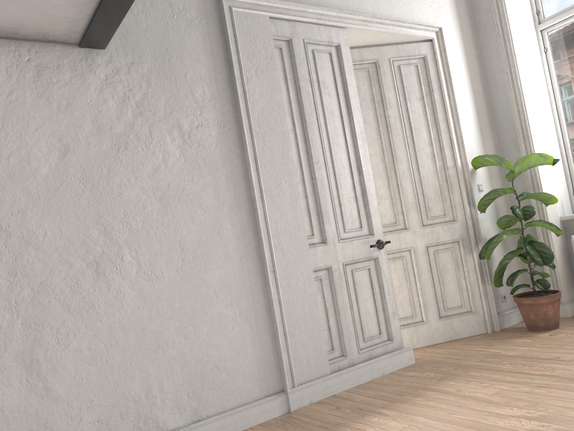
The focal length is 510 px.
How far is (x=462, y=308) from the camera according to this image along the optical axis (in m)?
4.71

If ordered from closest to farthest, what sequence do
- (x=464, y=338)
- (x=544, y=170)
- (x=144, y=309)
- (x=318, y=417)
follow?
1. (x=144, y=309)
2. (x=318, y=417)
3. (x=464, y=338)
4. (x=544, y=170)

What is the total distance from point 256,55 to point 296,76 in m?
0.38

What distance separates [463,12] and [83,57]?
3905 mm

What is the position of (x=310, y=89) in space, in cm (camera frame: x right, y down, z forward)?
(18, -98, 399)

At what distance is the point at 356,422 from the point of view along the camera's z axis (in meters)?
2.99

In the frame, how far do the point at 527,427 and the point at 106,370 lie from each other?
7.32 feet

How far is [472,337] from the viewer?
15.2 feet

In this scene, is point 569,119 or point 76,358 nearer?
point 76,358

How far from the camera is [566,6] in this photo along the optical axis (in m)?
5.04

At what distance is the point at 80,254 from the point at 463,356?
2954 millimetres

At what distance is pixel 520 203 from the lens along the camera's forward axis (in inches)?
200

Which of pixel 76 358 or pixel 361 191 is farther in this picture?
pixel 361 191

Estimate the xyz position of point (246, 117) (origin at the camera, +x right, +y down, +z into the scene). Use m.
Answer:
(-0.29, -0.68, 3.59)

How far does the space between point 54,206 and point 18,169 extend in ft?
0.87

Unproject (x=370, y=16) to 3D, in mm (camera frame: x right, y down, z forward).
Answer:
(717, -1703, 4401)

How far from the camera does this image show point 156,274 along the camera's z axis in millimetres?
3074

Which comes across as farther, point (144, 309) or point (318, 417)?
point (318, 417)

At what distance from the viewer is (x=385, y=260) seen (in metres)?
4.15

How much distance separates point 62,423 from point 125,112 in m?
1.79

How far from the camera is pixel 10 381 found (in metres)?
2.58

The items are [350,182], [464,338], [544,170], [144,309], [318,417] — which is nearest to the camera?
[144,309]

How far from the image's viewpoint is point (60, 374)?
2.71 m
